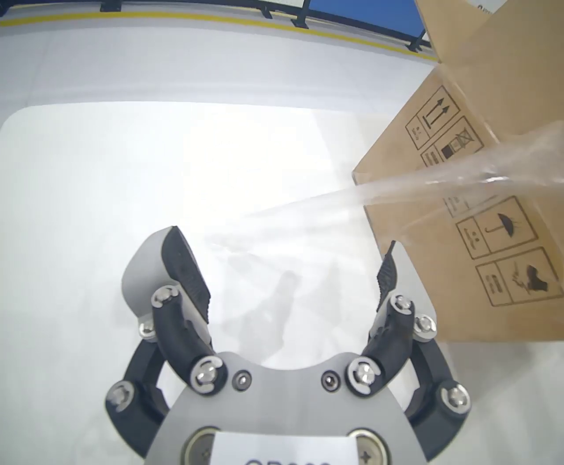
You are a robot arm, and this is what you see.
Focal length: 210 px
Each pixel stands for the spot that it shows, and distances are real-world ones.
| the spot at (313, 149) distance from the spot at (270, 187) | 103 millimeters. |
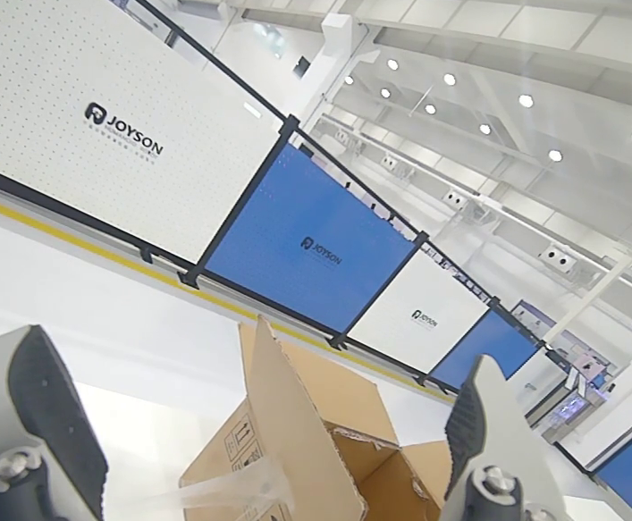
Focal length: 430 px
| the spot at (247, 41) distance from the spot at (270, 311) | 8408 millimeters. |
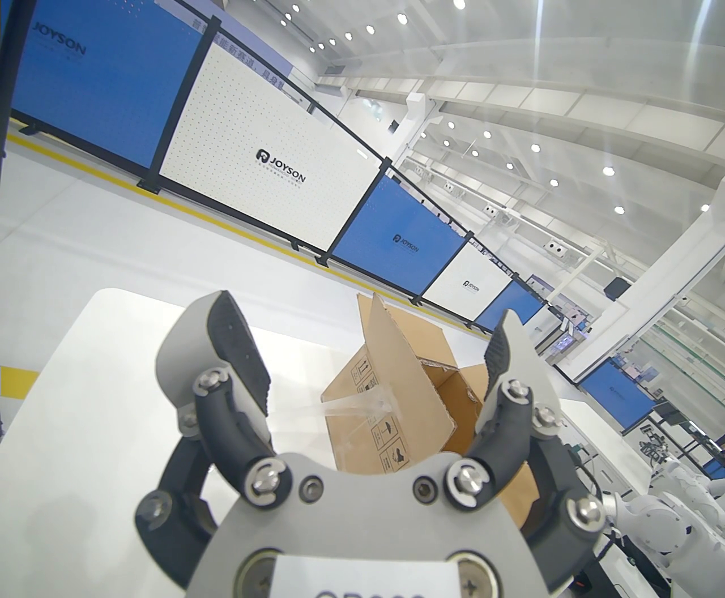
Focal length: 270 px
| the spot at (340, 320) distance from the spot at (325, 56) | 11381 millimeters. |
